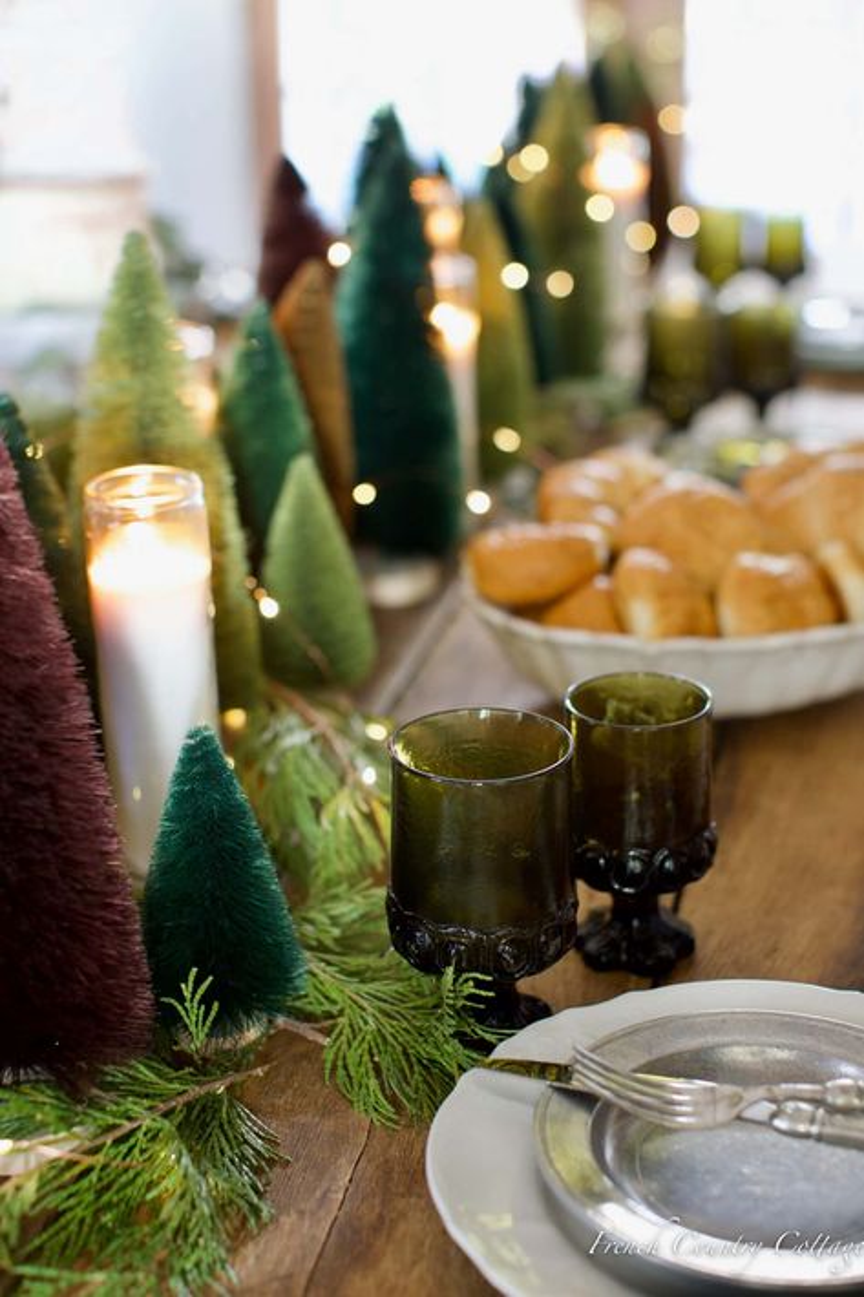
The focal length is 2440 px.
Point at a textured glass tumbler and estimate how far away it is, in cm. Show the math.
Location: (483, 850)
Opposite edges: (475, 707), (494, 1025)
Size in pixels = sqrt((494 - 475)**2 + (1025 - 707)**2) = 319 px
True size ~ 13.9 cm
Distance from the camera = focal length * true size / size in pixels = 2440 * 13.9 / 319 = 106.3 cm
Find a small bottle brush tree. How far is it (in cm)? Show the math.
Location: (163, 439)
Opposite edges: (126, 238), (251, 702)
Size in pixels = sqrt((251 - 126)**2 + (702 - 238)**2) = 481 px
True size ~ 24.9 cm
Distance from the camera = focal length * true size / size in pixels = 2440 * 24.9 / 481 = 126.3 cm
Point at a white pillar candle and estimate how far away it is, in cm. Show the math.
Location: (150, 632)
Opposite edges: (139, 877), (150, 464)
Size in pixels = sqrt((150 - 139)**2 + (877 - 464)**2) = 413 px
True size ~ 20.1 cm
Distance from the camera = focal length * true size / size in pixels = 2440 * 20.1 / 413 = 118.8 cm
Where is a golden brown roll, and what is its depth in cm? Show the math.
Location: (693, 525)
Opposite edges: (623, 517), (760, 534)
Size in pixels = sqrt((760 - 623)**2 + (534 - 517)**2) = 138 px
True size ~ 8.2 cm
Distance from the camera = focal length * true size / size in pixels = 2440 * 8.2 / 138 = 145.0 cm
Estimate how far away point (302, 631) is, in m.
1.423
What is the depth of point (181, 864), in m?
1.065
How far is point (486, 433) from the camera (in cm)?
189.7
